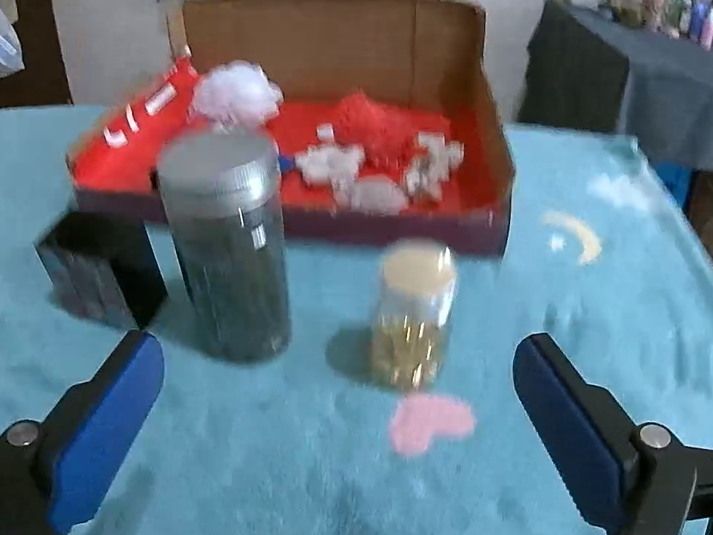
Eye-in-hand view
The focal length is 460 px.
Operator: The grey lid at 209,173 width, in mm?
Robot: About 54 mm
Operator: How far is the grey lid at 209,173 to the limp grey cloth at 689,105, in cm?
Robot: About 93.1 cm
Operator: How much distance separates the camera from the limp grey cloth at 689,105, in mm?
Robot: About 700 mm
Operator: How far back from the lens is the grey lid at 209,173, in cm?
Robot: About 19.3 cm
